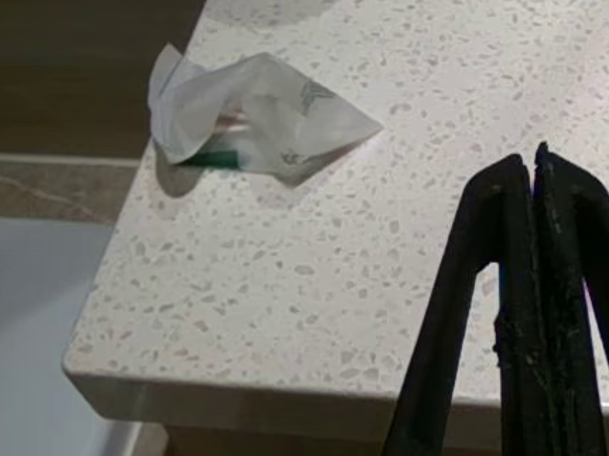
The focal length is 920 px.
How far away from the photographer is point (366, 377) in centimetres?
30.1

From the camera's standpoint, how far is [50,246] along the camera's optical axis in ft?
2.189

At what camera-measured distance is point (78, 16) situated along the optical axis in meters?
0.627

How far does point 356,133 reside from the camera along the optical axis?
1.167 feet

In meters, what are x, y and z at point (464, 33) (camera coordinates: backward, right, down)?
(-0.391, 0.070, -0.085)

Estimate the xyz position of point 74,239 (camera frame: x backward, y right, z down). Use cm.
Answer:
(-66.9, -15.7, 0.8)

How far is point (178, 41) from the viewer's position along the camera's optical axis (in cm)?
62.2

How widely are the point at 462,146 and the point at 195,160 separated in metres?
0.104

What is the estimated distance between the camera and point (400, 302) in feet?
1.033

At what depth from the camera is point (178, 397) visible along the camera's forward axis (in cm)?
31.9

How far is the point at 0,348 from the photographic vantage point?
0.623m

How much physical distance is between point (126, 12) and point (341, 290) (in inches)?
14.07

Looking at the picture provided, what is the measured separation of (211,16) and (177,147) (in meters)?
0.104

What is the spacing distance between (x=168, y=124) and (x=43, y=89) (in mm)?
383

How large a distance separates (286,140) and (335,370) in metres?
0.089

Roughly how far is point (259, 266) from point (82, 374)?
0.227 ft

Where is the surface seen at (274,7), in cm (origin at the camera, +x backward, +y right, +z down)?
(-42.1, -1.2, -10.0)

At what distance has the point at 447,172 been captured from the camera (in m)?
0.345
